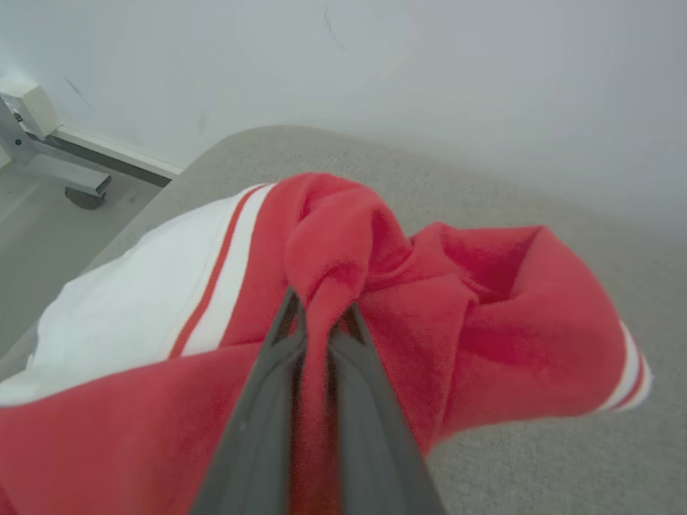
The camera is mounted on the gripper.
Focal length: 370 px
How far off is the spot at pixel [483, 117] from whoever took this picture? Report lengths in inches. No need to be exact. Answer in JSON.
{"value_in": 15}
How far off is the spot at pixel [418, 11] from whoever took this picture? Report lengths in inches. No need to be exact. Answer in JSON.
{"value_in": 13}
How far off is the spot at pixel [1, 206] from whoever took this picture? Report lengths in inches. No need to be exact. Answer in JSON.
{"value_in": 24}
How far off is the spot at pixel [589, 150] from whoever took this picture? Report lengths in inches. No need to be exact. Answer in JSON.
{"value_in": 14}
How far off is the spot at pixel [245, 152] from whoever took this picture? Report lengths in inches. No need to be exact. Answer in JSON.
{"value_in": 13}
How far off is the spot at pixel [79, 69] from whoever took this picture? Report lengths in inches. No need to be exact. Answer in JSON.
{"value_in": 19}
